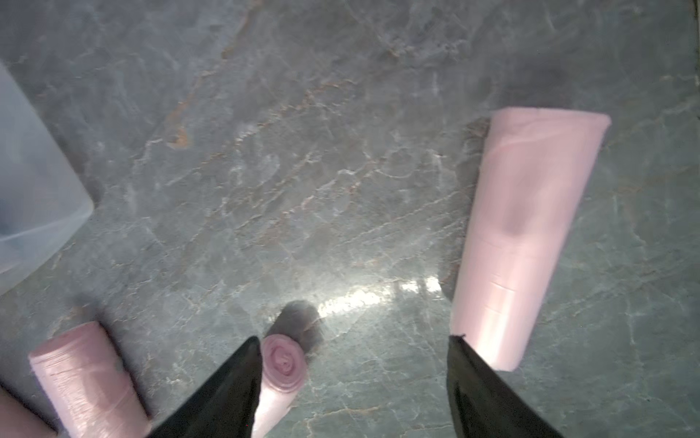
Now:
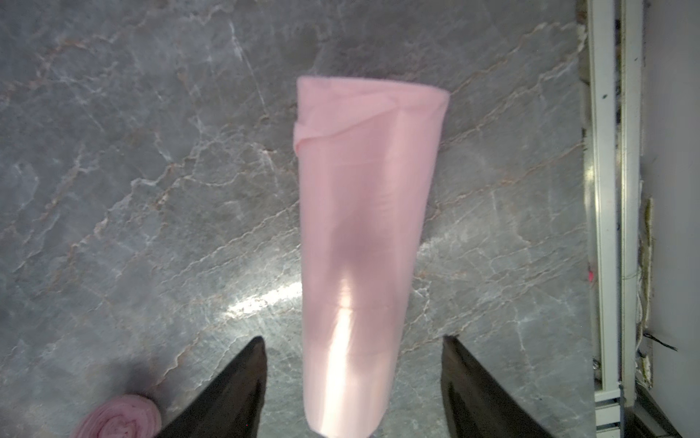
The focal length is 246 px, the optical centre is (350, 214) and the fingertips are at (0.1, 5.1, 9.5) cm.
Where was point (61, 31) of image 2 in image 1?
[327, 77]
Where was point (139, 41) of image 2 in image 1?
[372, 83]
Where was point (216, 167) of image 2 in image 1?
[400, 164]
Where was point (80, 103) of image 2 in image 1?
[322, 119]
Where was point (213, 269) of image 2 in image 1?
[376, 239]
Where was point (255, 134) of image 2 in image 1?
[433, 144]
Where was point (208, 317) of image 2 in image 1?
[361, 277]
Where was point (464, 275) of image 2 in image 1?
[581, 264]
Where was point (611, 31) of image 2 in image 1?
out of view
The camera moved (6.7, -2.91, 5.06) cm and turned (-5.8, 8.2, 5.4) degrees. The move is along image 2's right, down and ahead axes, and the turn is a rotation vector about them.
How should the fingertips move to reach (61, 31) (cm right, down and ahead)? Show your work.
Match in image 1: (327, 77)
Lens distortion: small
With the camera's turn undone = (327, 77) rotated by (5.8, -8.2, -5.4) degrees = (273, 42)
Parallax in x = 273 − 61 = 212 px
Pixels from centre = 273 − 350 = -77 px
Depth = (focal length × move right − pixels from centre × move ahead) / parallax = (246 × 6.7 − (-77) × 5.06) / 212 = (1648.2 − (-389.62)) / 212 = 2037.82 / 212 = 9.6 cm
Right of the camera ≈ -11.4 cm
Down from the camera ≈ -6.7 cm
Offset = (right, down, depth) − fingertips = (-11.4, -6.7, 9.6) − (0.1, 5.1, 9.5) = (-11.5, -11.8, 0.1) cm
Would the fingertips close on that exact spot? no
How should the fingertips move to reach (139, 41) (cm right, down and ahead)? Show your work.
Match in image 1: (372, 83)
Lens distortion: small
With the camera's turn undone = (372, 83) rotated by (5.8, -8.2, -5.4) degrees = (323, 49)
Parallax in x = 323 − 139 = 184 px
Pixels from centre = 323 − 350 = -27 px
Depth = (focal length × move right − pixels from centre × move ahead) / parallax = (246 × 6.7 − (-27) × 5.06) / 184 = (1648.2 − (-136.62)) / 184 = 1784.82 / 184 = 9.7 cm
Right of the camera ≈ -8.4 cm
Down from the camera ≈ -6.4 cm
Offset = (right, down, depth) − fingertips = (-8.4, -6.4, 9.7) − (0.1, 5.1, 9.5) = (-8.5, -11.5, 0.2) cm
Would the fingertips close on that exact spot? no
